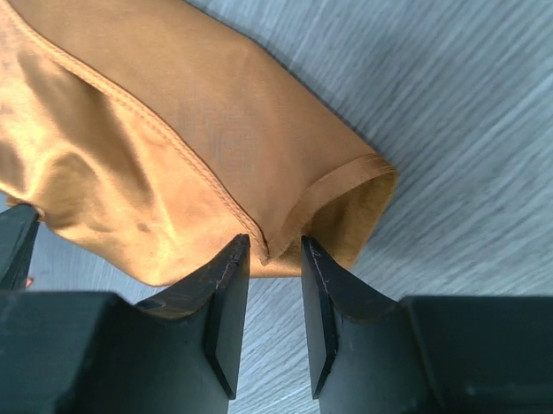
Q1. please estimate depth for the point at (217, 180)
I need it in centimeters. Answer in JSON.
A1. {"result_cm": 15.2}

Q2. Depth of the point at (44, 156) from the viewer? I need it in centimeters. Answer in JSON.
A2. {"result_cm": 18.3}

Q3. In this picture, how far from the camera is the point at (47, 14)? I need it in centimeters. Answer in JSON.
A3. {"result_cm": 16.6}

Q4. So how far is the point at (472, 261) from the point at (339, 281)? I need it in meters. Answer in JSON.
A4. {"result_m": 0.063}

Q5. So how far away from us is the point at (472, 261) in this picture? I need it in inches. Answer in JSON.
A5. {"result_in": 4.9}

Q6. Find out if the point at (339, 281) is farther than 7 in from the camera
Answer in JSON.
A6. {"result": false}

